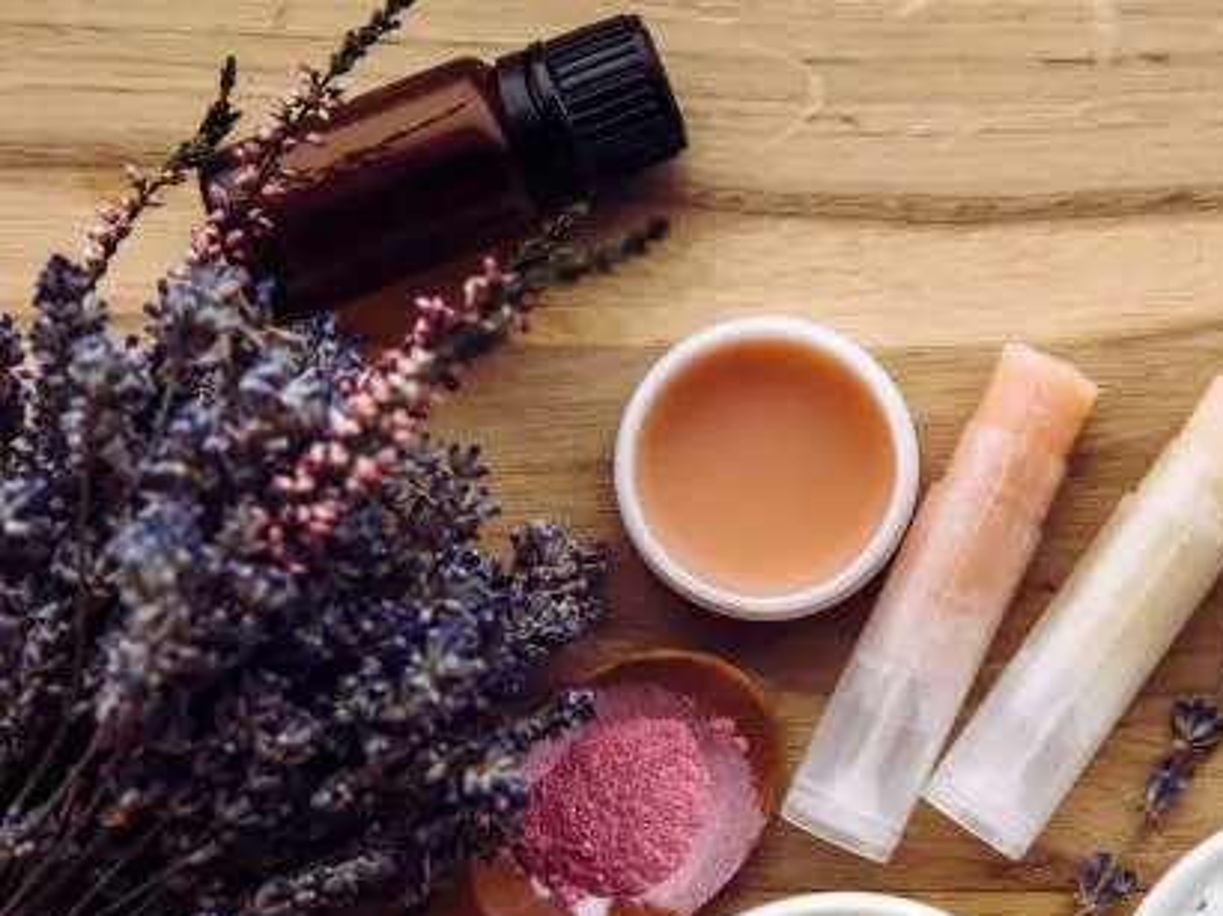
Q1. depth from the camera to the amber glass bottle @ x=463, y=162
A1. 37.6cm.

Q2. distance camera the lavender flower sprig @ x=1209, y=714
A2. 39.3cm.

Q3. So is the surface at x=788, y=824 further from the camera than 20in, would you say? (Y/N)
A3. N.

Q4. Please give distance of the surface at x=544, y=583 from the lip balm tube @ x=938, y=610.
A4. 5.6cm.

